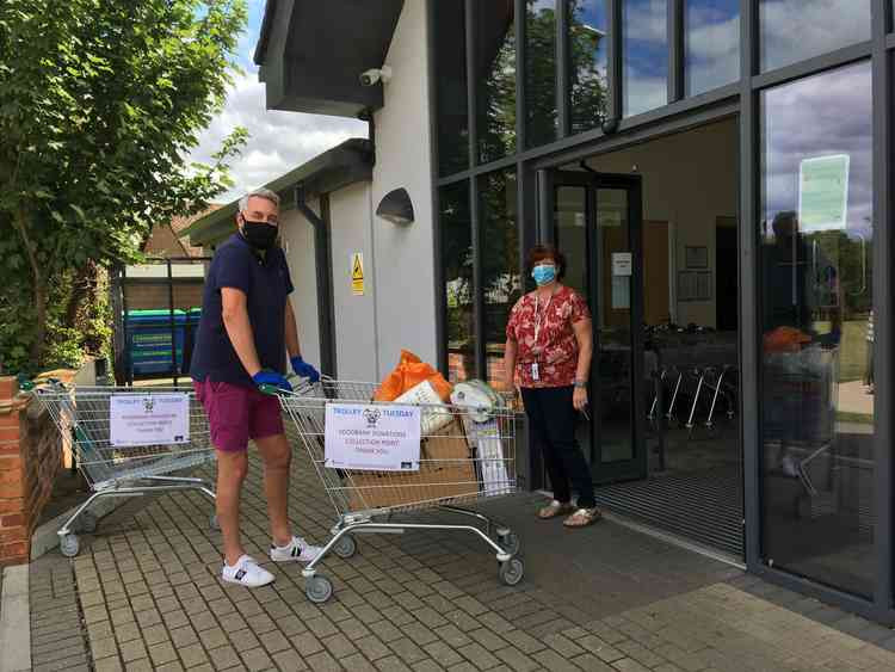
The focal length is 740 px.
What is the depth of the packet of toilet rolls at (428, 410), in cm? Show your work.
Endpoints: (409, 388), (439, 430)
Actual size ~ 26.1 cm
Size in pixels = sqrt((439 - 409)**2 + (430 - 388)**2) = 52 px
Depth = focal length * actual size / size in pixels = 740 * 26.1 / 52 = 371.4 cm
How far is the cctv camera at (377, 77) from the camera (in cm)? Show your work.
Endpoints: (360, 79), (391, 73)
Actual size ~ 31.0 cm
Size in pixels = sqrt((391 - 360)**2 + (79 - 73)**2) = 32 px
Depth = focal length * actual size / size in pixels = 740 * 31.0 / 32 = 716.9 cm
